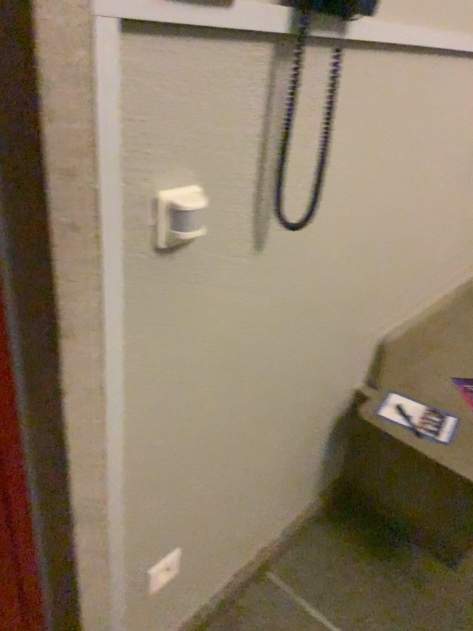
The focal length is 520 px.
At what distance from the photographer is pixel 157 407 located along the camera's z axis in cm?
91

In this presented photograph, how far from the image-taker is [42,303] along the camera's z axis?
25.5 inches

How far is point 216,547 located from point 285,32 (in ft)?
3.80

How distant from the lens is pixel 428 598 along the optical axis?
1511mm

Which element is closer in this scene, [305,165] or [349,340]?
[305,165]

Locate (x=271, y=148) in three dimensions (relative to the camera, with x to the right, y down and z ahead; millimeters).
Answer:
(59, -267, 870)

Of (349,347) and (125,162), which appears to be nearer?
(125,162)

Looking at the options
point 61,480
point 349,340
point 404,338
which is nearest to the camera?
point 61,480

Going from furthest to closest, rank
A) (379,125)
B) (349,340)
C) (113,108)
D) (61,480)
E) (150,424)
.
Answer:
(349,340), (379,125), (150,424), (61,480), (113,108)

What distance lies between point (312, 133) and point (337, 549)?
128 centimetres

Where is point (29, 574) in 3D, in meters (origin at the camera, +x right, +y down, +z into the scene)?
(-0.35, 0.45, 0.89)

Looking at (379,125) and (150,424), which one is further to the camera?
(379,125)

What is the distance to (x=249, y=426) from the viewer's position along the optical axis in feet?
3.91

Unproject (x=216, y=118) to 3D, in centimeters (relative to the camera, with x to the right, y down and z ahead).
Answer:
(-3, -27, 75)

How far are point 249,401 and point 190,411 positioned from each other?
0.19 m

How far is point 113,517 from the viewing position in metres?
0.90

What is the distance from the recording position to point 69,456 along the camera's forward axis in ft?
2.49

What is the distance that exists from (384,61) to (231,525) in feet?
3.68

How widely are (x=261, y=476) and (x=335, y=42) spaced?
1.00m

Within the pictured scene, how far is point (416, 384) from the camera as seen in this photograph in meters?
1.65

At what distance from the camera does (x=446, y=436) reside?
1.44 metres

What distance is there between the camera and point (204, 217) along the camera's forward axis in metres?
0.78

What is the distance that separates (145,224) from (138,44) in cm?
22
